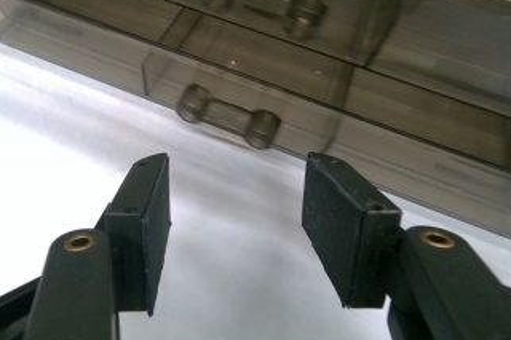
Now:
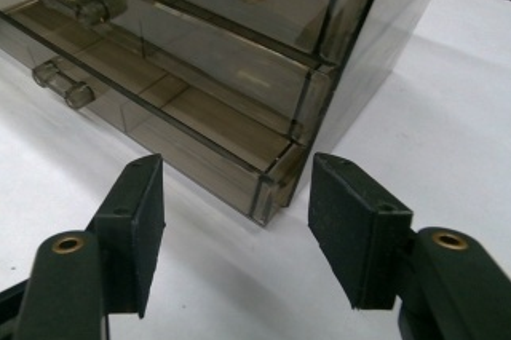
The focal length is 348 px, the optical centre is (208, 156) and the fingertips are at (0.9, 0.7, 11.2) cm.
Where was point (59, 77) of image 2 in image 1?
[218, 106]
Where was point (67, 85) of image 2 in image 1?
[239, 117]
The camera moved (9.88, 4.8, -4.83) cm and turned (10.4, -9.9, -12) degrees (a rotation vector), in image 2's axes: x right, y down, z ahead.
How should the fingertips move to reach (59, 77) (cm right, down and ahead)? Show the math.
Match in image 1: (218, 106)
Lens distortion: small
Without the rotation = (218, 106) rotated by (-10.4, 9.9, 12) degrees = (282, 178)
Disparity in x = 282 - 59 = 223 px
Pixels from centre = 282 - 208 = 74 px
Depth = (focal length * move right - pixels from centre * move ahead) / disparity = (348 * 9.88 - 74 * (-4.83)) / 223 = (3438.24 - (-357.42)) / 223 = 3795.66 / 223 = 17.0 cm
Right of the camera = (x - centre x) * depth / focal length = (59 - 208) * 17.0 / 348 = -7.3 cm
Down from the camera = (y - centre y) * depth / focal length = (77 - 156) * 17.0 / 348 = -3.9 cm
Offset = (right, down, depth) - fingertips = (-7.3, -3.9, 17.0) - (0.9, 0.7, 11.2) = (-8.2, -4.6, 5.8) cm
If I closed now, would that point be between the fingertips? no
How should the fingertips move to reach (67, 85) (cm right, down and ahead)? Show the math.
Match in image 1: (239, 117)
Lens distortion: small
Without the rotation = (239, 117) rotated by (-10.4, 9.9, 12) degrees = (302, 194)
Disparity in x = 302 - 67 = 235 px
Pixels from centre = 302 - 208 = 94 px
Depth = (focal length * move right - pixels from centre * move ahead) / disparity = (348 * 9.88 - 94 * (-4.83)) / 235 = (3438.24 - (-454.02)) / 235 = 3892.26 / 235 = 16.6 cm
Right of the camera = (x - centre x) * depth / focal length = (67 - 208) * 16.6 / 348 = -6.7 cm
Down from the camera = (y - centre y) * depth / focal length = (85 - 156) * 16.6 / 348 = -3.4 cm
Offset = (right, down, depth) - fingertips = (-6.7, -3.4, 16.6) - (0.9, 0.7, 11.2) = (-7.6, -4.1, 5.4) cm
If I closed now, would that point be between the fingertips? no
